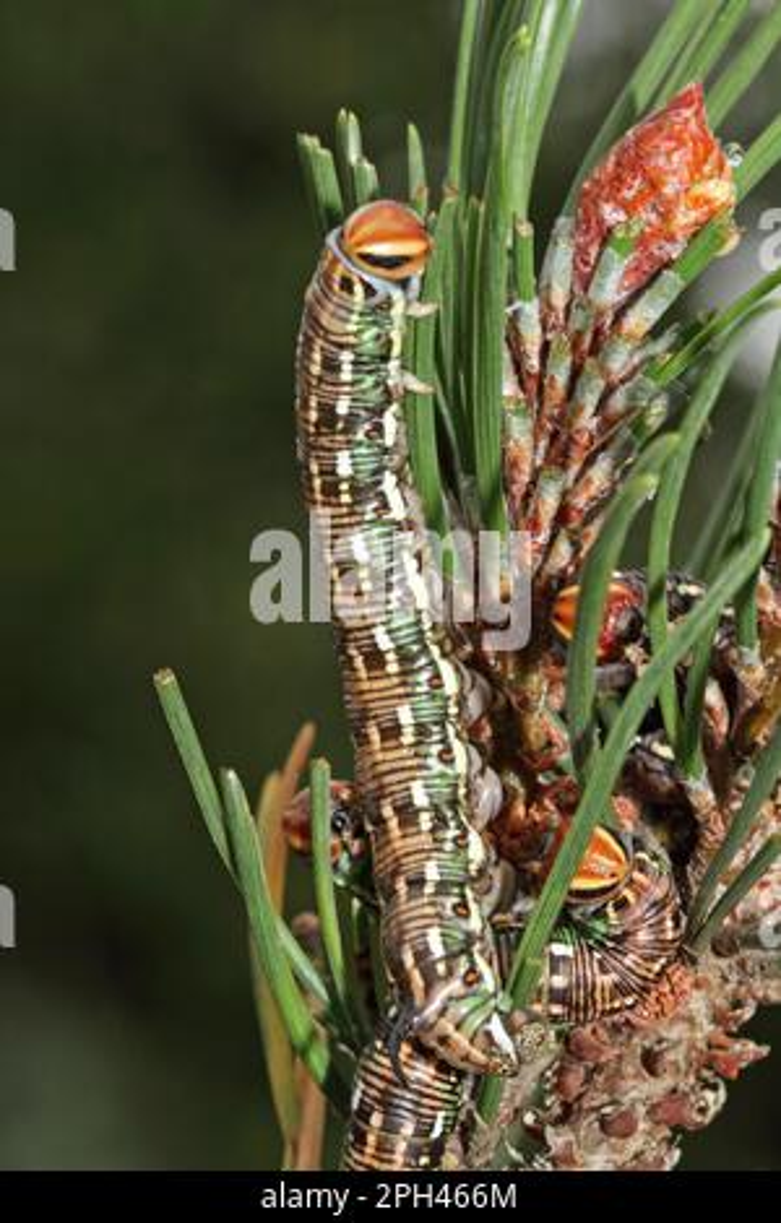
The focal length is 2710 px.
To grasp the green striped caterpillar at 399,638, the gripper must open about 0.8 centimetres.
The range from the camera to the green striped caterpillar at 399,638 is 21.5 centimetres.
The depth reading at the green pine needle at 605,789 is 20.2 centimetres.
